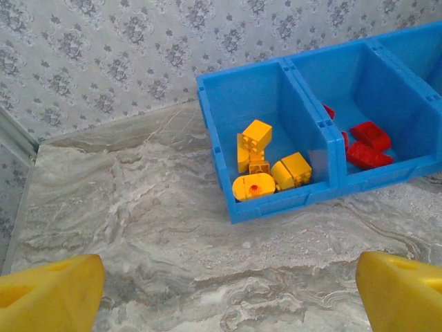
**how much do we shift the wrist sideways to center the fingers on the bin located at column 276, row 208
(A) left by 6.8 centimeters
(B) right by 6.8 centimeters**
B

